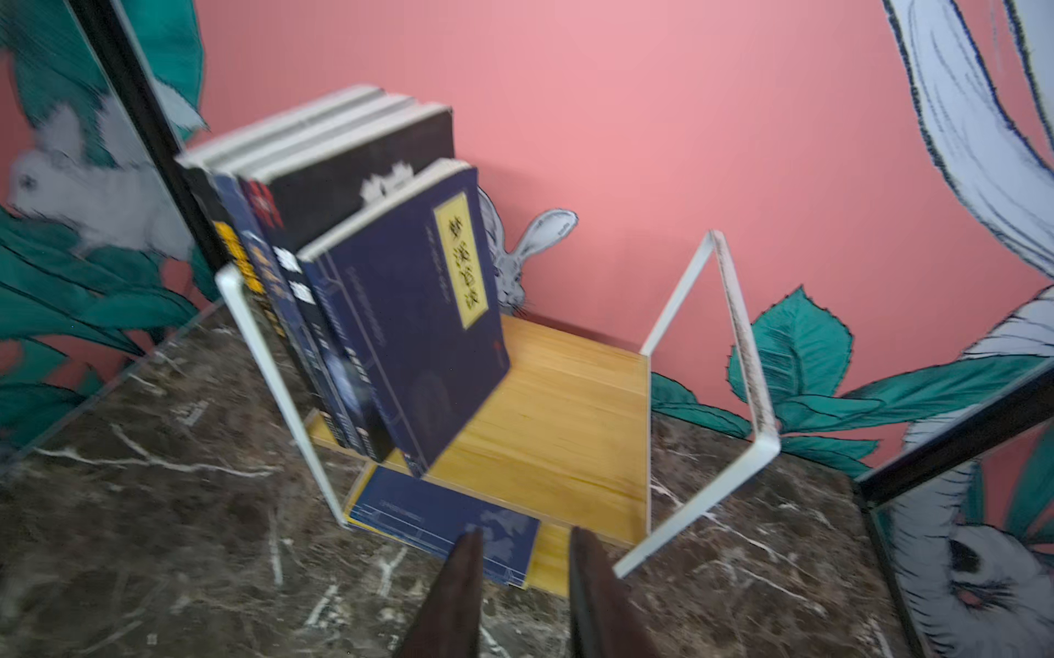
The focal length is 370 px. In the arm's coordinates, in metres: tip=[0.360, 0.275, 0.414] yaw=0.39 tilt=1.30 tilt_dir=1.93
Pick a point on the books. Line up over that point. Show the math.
Books: at (342, 170)
Going straight down, the gripper lands: below the picture
Error right in the picture ≈ -0.091 m
Error up in the picture ≈ 0.157 m
Picture right, in the arm's axes = (cos(yaw), sin(yaw)) = (cos(0.39), sin(0.39)) = (0.925, 0.380)
Picture up, in the arm's axes = (-sin(yaw), cos(yaw)) = (-0.380, 0.925)
Move = error right · picture right + error up · picture up = -0.091 · (0.925, 0.380) + 0.157 · (-0.380, 0.925) = (-0.144, 0.111) m
Target = tip + move = (0.360, 0.275) + (-0.144, 0.111) = (0.216, 0.386) m
Length of the move = √((-0.144)² + 0.111²) = 0.182 m
Lined up already (within 0.02 m)? 0.182 ≥ 0.02, so no
